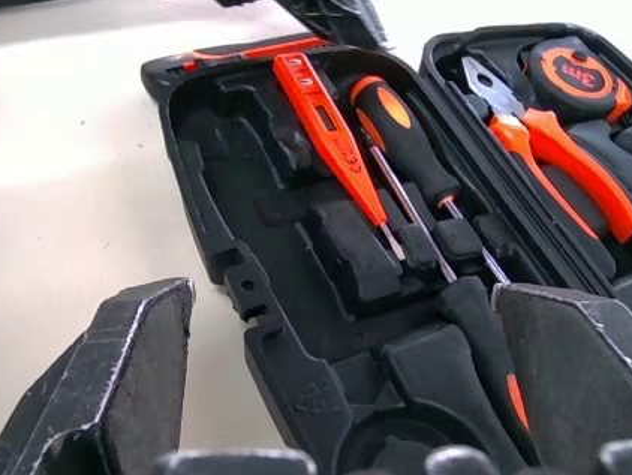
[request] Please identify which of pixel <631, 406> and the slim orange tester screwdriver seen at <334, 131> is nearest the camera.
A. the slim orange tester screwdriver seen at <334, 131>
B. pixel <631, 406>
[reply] B
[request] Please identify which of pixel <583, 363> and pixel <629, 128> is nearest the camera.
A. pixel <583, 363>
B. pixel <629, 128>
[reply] A
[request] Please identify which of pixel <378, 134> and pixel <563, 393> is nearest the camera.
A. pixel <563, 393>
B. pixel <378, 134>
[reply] A
